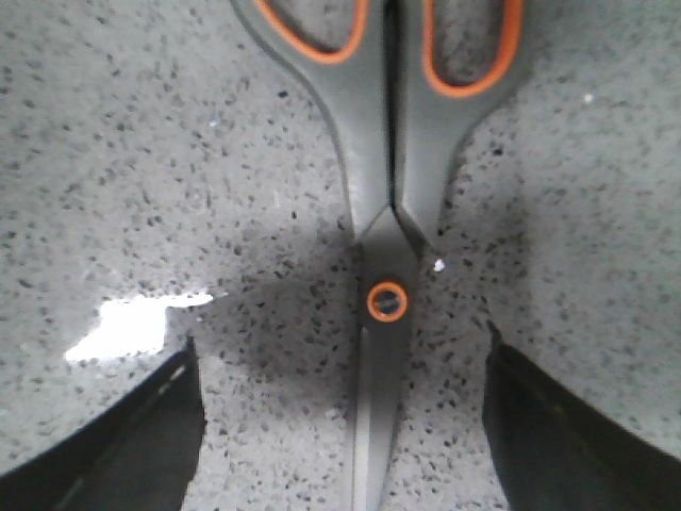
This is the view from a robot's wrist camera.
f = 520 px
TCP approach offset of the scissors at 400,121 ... 1.5 inches
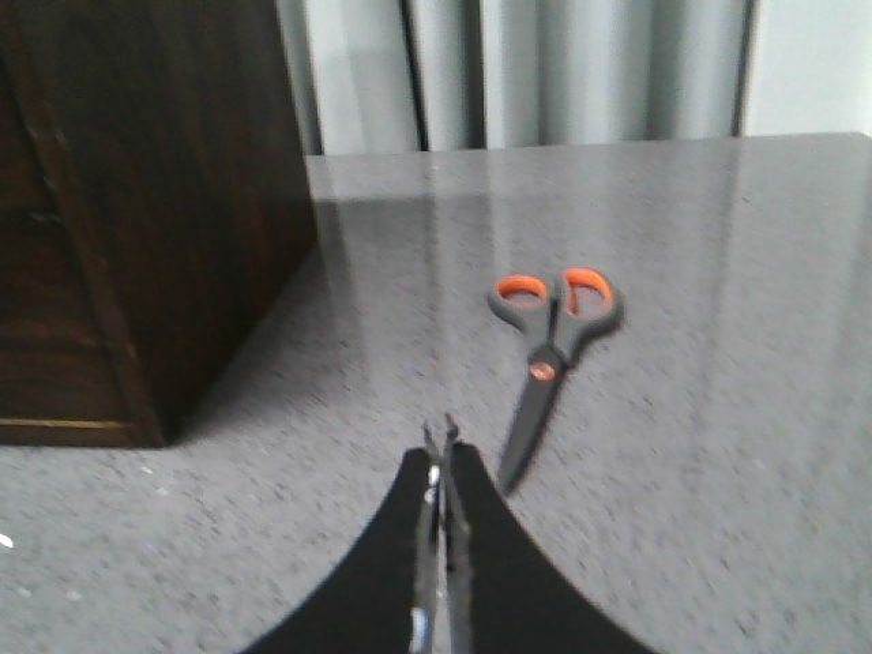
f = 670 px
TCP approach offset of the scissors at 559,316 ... 10.0 inches
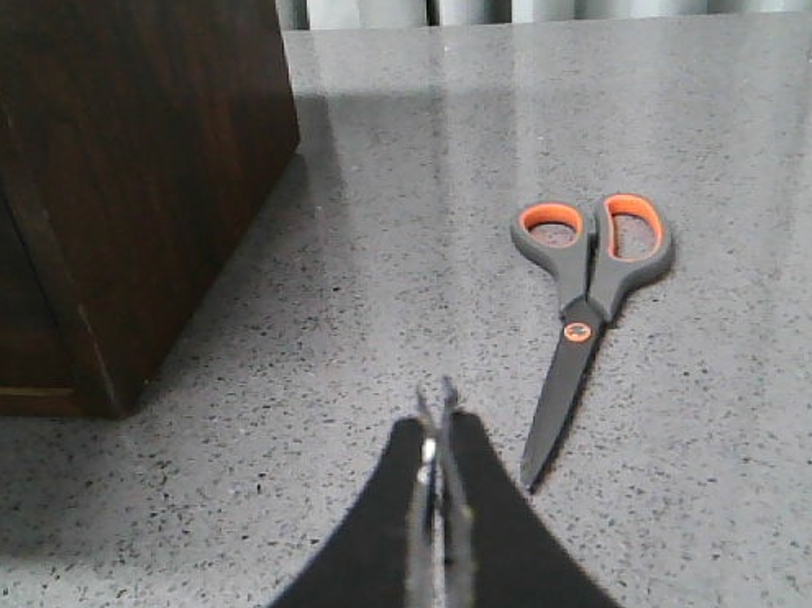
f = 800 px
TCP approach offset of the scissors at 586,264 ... 9.7 inches
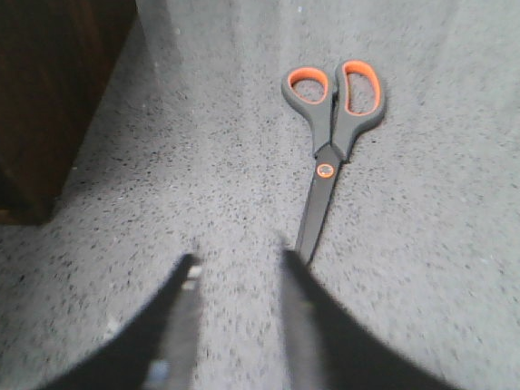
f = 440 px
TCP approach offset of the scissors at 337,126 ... 7.9 inches
